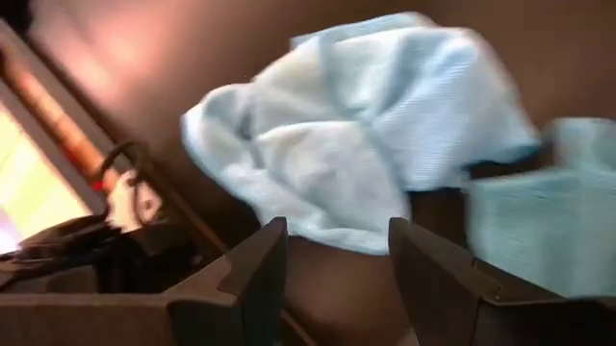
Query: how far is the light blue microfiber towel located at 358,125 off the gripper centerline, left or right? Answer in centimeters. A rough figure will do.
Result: Right 2 cm.
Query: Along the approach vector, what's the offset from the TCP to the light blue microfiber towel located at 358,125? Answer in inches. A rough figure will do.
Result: 5 in.
